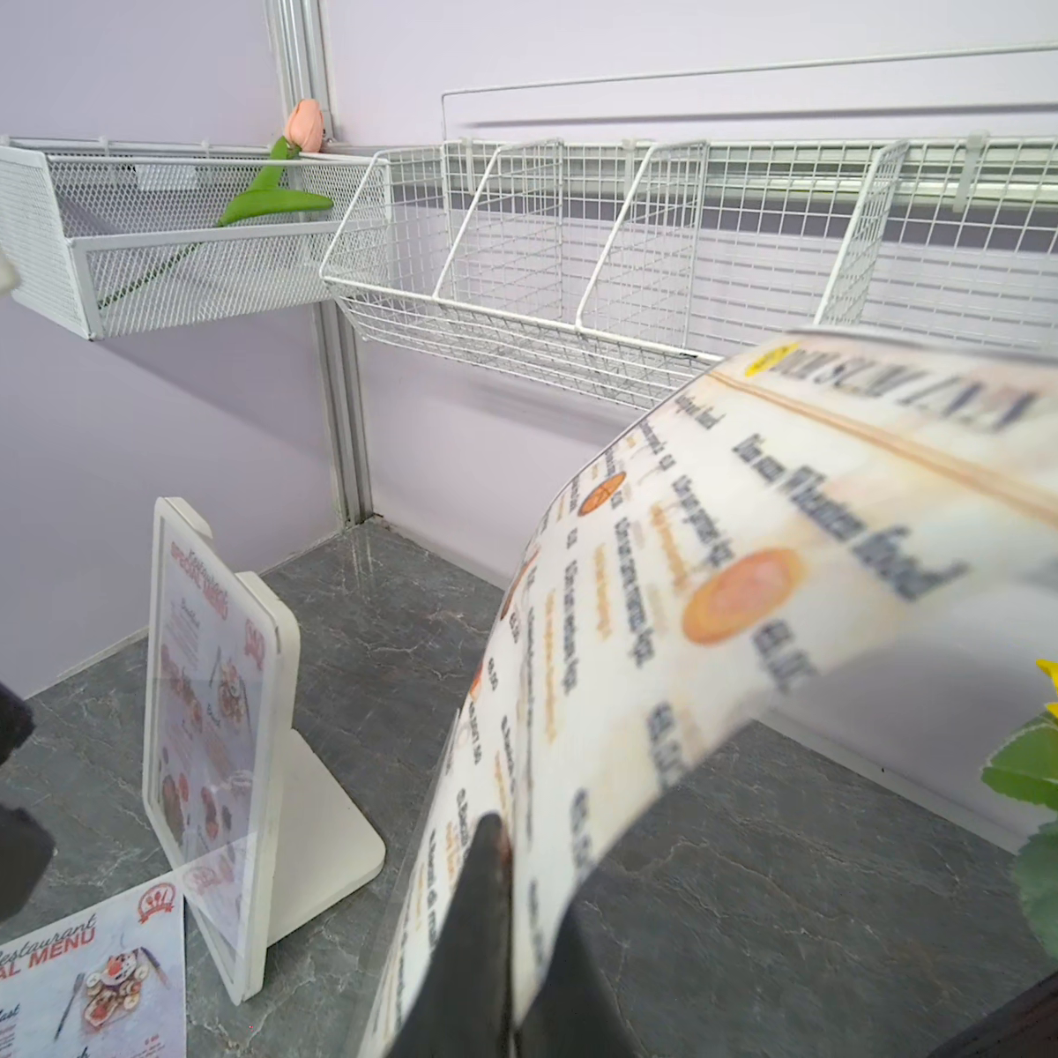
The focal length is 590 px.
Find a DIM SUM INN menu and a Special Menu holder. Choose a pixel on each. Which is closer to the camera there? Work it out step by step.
DIM SUM INN menu: pixel (849, 475), depth: about 6.8 cm
Special Menu holder: pixel (267, 839), depth: about 28.8 cm
Depths: 6.8 < 28.8
Closer to the camera: DIM SUM INN menu
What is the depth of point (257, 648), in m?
0.27
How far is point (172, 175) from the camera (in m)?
0.51
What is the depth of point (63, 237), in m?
0.35
